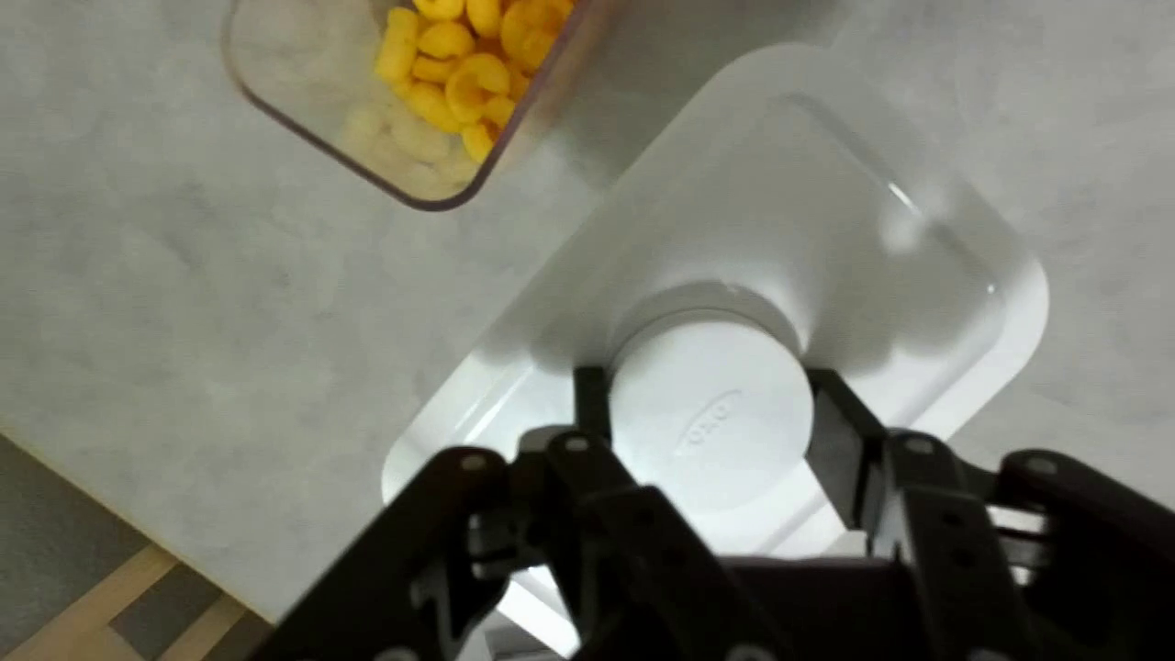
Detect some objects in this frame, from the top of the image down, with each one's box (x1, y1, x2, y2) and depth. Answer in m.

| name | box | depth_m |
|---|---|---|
| yellow macaroni piece | [375, 7, 419, 87] | 0.325 |
| yellow macaroni piece | [418, 21, 475, 60] | 0.324 |
| yellow macaroni piece | [519, 30, 556, 71] | 0.314 |
| yellow macaroni piece | [444, 53, 510, 124] | 0.323 |
| yellow macaroni piece | [411, 56, 458, 84] | 0.332 |
| yellow macaroni piece | [508, 61, 531, 102] | 0.337 |
| yellow macaroni piece | [407, 82, 462, 133] | 0.335 |
| yellow macaroni piece | [484, 95, 515, 129] | 0.327 |
| yellow macaroni piece | [461, 122, 497, 163] | 0.331 |

